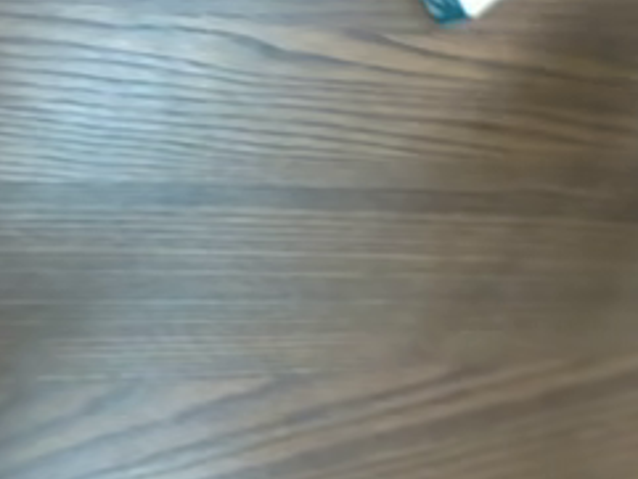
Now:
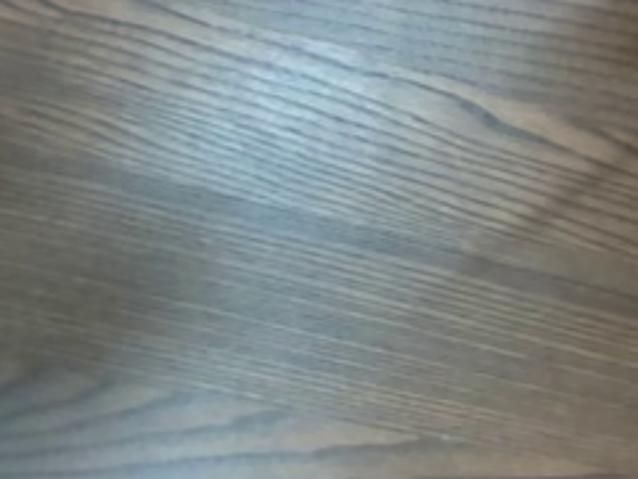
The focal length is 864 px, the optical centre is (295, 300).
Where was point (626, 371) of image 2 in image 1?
[459, 266]
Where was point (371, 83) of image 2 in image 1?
[139, 37]
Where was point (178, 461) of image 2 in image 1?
[38, 461]
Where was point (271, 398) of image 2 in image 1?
[116, 375]
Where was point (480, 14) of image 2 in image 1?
out of view
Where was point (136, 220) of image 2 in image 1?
out of view
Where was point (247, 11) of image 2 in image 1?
out of view
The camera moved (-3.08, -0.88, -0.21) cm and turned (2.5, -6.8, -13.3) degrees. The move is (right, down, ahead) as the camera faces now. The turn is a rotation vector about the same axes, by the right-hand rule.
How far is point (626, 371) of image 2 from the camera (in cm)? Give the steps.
Same point in image 1: (459, 266)
Lens distortion: small
Corrected for the turn = (459, 266) rotated by (-2.5, 6.8, 13.3) degrees = (566, 355)
Parallax in x = 566 - 626 = -60 px
Pixels from centre = 566 - 295 = 271 px
Depth = (focal length * move right - pixels from centre * move ahead) / parallax = (864 * (-3.08) - 271 * (-0.21)) / (-60) = (-2661.12 - (-56.91)) / (-60) = -2604.21 / (-60) = 43.4 cm
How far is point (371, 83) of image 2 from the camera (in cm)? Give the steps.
Same point in image 1: (139, 37)
Lens distortion: small
Corrected for the turn = (139, 37) rotated by (-2.5, 6.8, 13.3) degrees = (302, 63)
Parallax in x = 302 - 371 = -69 px
Pixels from centre = 302 - 295 = 7 px
Depth = (focal length * move right - pixels from centre * move ahead) / parallax = (864 * (-3.08) - 7 * (-0.21)) / (-69) = (-2661.12 - (-1.47)) / (-69) = -2659.65 / (-69) = 38.5 cm
